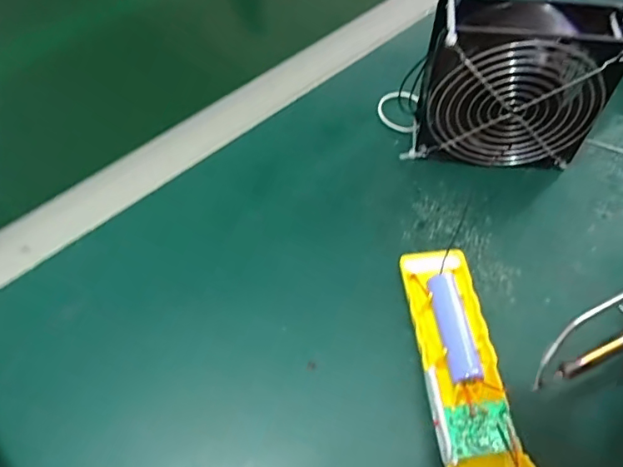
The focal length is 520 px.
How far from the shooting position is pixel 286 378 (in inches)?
12.95

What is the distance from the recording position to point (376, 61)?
0.471 meters

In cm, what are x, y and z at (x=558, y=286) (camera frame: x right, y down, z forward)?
(16.6, 3.6, 34.6)

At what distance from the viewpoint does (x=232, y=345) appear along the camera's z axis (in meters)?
0.338

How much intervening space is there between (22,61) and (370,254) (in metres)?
0.863

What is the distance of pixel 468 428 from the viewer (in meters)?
0.281

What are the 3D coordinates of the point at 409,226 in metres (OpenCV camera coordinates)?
(0.071, -0.005, 0.376)

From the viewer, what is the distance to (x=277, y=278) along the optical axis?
1.181 ft

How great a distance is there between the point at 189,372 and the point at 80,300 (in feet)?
0.291

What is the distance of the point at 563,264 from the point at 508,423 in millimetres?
129

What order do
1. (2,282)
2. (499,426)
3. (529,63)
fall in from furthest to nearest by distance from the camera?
1. (2,282)
2. (529,63)
3. (499,426)

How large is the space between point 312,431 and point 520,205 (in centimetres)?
21.8

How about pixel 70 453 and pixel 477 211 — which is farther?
pixel 477 211

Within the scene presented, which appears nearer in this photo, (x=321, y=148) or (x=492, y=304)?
(x=492, y=304)

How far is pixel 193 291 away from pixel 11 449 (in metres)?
0.129

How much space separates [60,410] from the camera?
31.8 cm

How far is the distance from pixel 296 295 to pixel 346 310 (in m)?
0.035

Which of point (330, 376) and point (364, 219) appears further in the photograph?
point (364, 219)

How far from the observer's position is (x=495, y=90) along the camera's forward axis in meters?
0.334

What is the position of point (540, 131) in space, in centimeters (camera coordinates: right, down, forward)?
(16.4, -7.3, 36.1)

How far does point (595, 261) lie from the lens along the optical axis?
35.4 centimetres

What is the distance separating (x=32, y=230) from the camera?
0.388 meters

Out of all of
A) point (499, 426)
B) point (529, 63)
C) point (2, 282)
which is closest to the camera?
point (499, 426)
